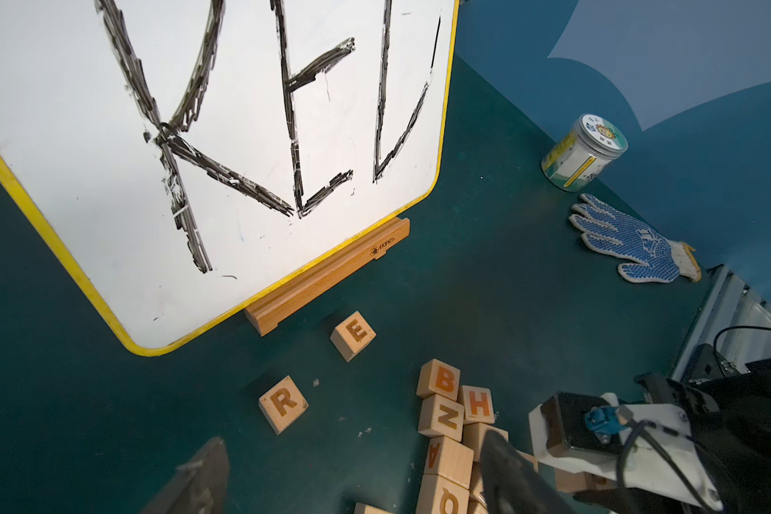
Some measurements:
Pointing the fingers straight at the whiteboard seen at column 200, row 103 calls for a shift of 8.6 centimeters to the left and 7.7 centimeters up.
With respect to the fingers, the wooden stand seen at column 311, row 283 is located on the left.
Looking down the gripper's axis, the fingertips are behind the wooden stand seen at column 311, row 283 by 17.5 centimeters.
